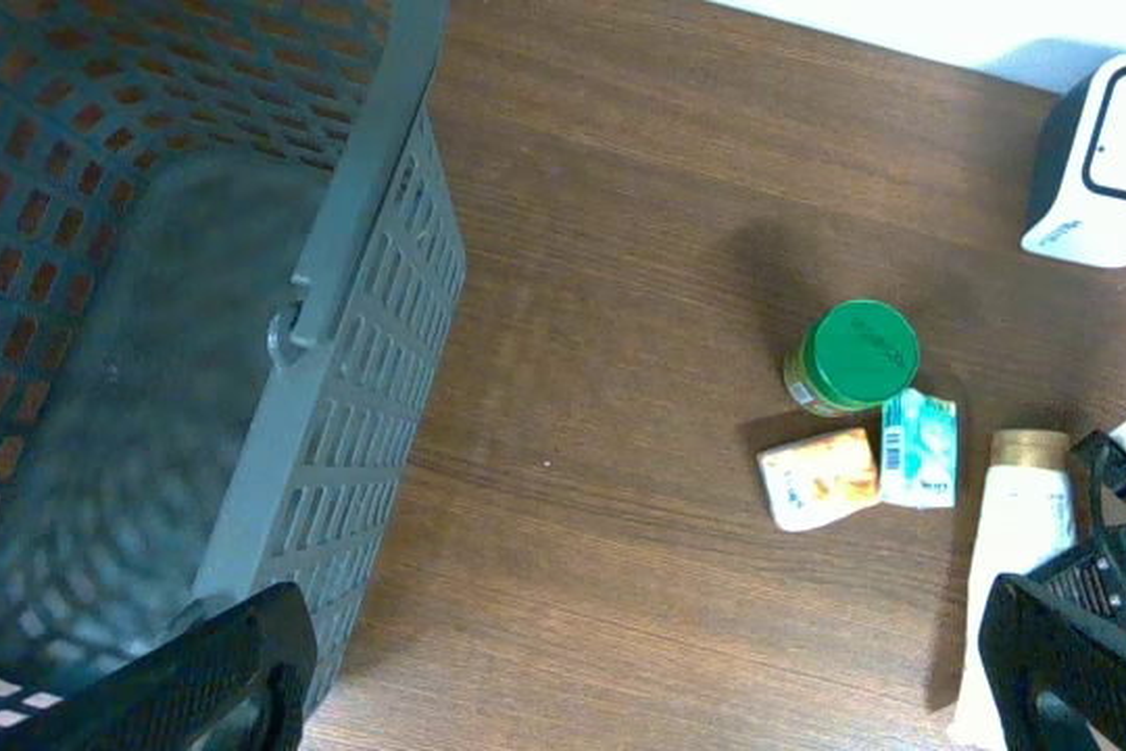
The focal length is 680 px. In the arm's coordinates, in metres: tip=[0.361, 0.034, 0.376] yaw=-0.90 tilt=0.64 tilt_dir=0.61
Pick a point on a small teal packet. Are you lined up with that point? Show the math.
Small teal packet: at (916, 478)
Spot straight below the gripper: (624, 527)
Error right in the image ≈ 0.195 m
Error up in the image ≈ 0.035 m
Image right, in the arm's axes = (cos(yaw), sin(yaw)) = (cos(-0.90), sin(-0.90)) = (0.622, -0.783)
Image up, in the arm's axes = (-sin(yaw), cos(yaw)) = (0.783, 0.622)
Move = error right × image right + error up × image up = 0.195 × (0.622, -0.783) + 0.035 × (0.783, 0.622) = (0.149, -0.131) m
Goal = tip + move = (0.361, 0.034) + (0.149, -0.131) = (0.510, -0.097) m
Distance to move = √(0.149² + (-0.131)²) = 0.198 m
Lined up (within 0.02 m)? 0.198 ≥ 0.02, so no
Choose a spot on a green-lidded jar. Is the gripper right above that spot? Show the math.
Green-lidded jar: at (851, 366)
Spot straight below the gripper: (624, 527)
Error right in the image ≈ 0.138 m
Error up in the image ≈ 0.101 m
Image right, in the arm's axes = (cos(yaw), sin(yaw)) = (cos(-0.90), sin(-0.90)) = (0.622, -0.783)
Image up, in the arm's axes = (-sin(yaw), cos(yaw)) = (0.783, 0.622)
Move = error right × image right + error up × image up = 0.138 × (0.622, -0.783) + 0.101 × (0.783, 0.622) = (0.165, -0.045) m
Goal = tip + move = (0.361, 0.034) + (0.165, -0.045) = (0.526, -0.011) m
Distance to move = √(0.165² + (-0.045)²) = 0.171 m
Lined up (within 0.02 m)? 0.171 ≥ 0.02, so no
